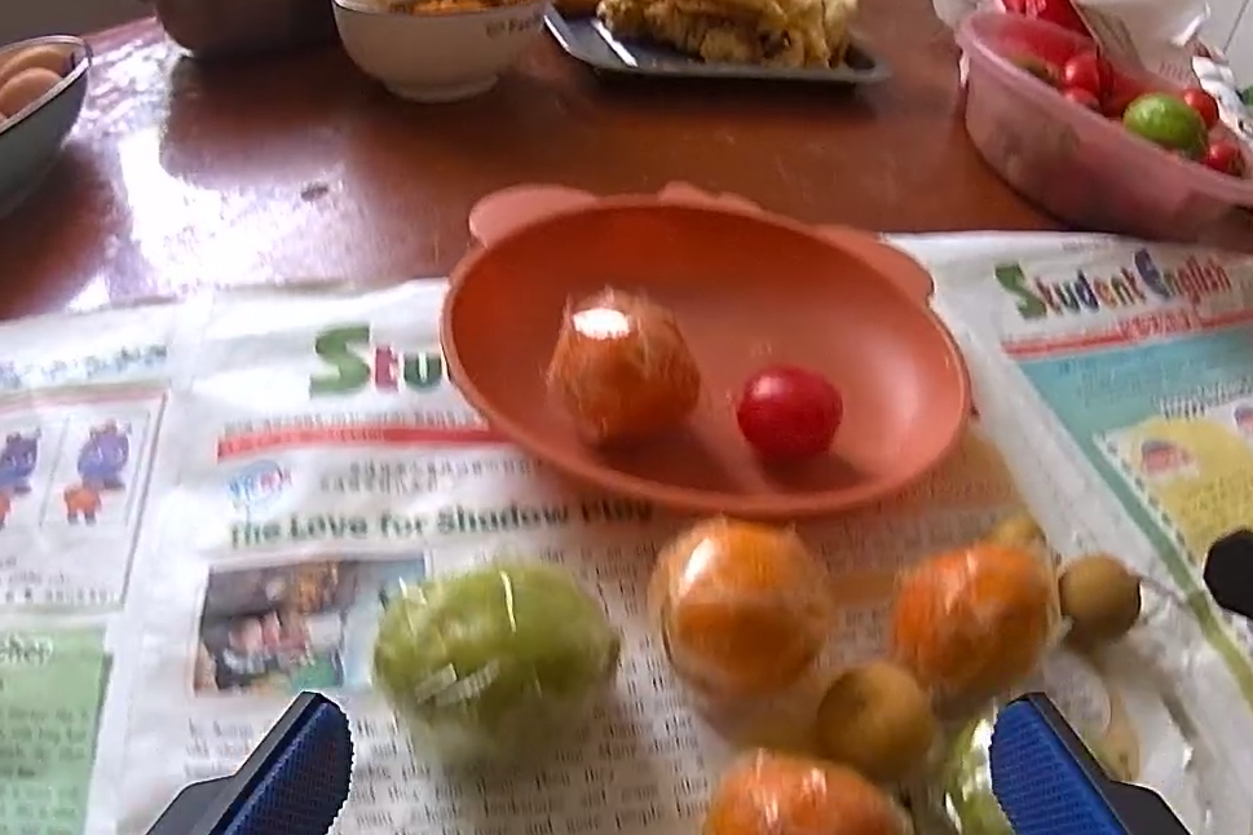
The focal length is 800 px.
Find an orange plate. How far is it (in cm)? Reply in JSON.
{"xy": [757, 285], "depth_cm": 27.2}
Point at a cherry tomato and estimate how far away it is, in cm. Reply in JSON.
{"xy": [785, 407], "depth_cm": 21.5}
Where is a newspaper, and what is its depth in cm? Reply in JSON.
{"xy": [9, 582], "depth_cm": 16.5}
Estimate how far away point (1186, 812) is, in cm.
17.2
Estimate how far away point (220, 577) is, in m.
0.18
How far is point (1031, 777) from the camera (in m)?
0.10
